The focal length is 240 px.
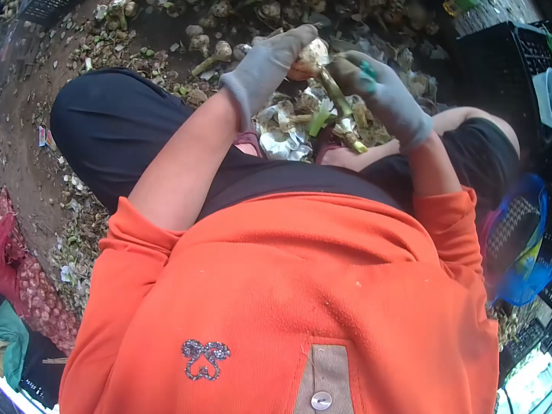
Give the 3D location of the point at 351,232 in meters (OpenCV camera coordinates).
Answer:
(0.058, 0.020, 0.175)

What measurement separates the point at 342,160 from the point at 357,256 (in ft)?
1.131

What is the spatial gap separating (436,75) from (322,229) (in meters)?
0.777

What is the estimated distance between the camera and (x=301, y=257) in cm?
14.9

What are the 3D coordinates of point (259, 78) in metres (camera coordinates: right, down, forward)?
(-0.015, -0.126, 0.205)

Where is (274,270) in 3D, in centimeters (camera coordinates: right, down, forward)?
(-0.1, 3.8, 13.7)

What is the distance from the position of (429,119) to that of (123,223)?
0.352 metres

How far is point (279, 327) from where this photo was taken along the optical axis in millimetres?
120

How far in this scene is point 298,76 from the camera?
244 millimetres

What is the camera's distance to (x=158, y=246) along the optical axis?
0.218 meters

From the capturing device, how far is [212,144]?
0.743ft

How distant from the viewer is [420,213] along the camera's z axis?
0.815 ft

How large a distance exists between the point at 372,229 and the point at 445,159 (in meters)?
0.143

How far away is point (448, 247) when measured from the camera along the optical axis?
8.86 inches

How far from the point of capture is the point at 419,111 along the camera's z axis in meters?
0.208

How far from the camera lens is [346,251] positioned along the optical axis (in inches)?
6.23
